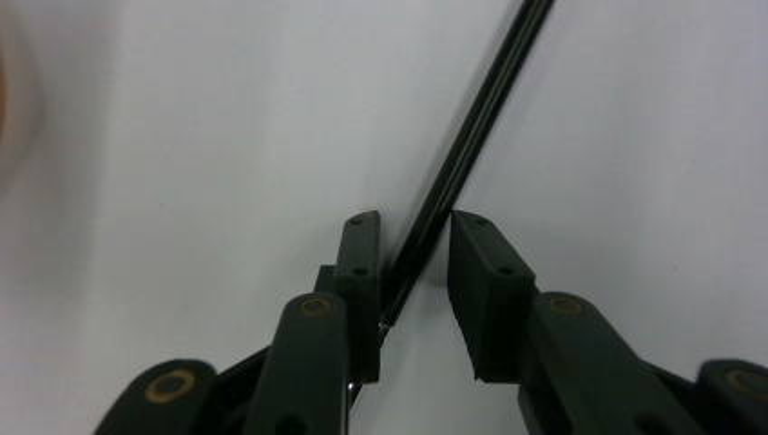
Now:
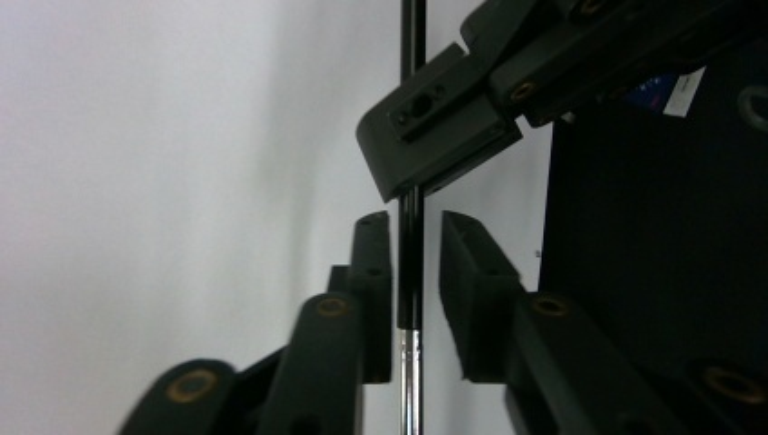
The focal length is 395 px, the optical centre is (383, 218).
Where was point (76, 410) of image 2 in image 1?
[291, 165]
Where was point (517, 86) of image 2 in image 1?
moved
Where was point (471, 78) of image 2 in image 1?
moved
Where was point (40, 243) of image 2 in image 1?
out of view
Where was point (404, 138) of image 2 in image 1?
moved
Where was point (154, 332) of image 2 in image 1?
[413, 57]
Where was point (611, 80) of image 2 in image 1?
moved
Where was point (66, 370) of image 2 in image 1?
[280, 101]
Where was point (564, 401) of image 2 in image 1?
on the gripper
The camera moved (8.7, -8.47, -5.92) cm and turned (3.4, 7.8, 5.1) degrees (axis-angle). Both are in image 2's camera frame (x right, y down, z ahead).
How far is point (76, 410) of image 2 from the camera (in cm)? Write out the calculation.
Match in image 1: (291, 165)
Lens distortion: small
With the camera's turn undone = (291, 165) rotated by (-3.4, -7.8, -5.1) degrees = (229, 198)
Shift in y = 198 - 410 = -212 px
Pixels from centre = 198 - 218 = -20 px
Depth = (focal length · move down - pixels from centre · move ahead) / shift = (395 · (-8.47) - (-20) · (-5.92)) / (-212) = (-3345.65 - 118.4) / (-212) = -3464.05 / (-212) = 16.3 cm
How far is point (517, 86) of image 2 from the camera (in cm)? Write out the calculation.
Match in image 1: it moved, so can't triangulate
Estimated depth ≈ 8.0 cm
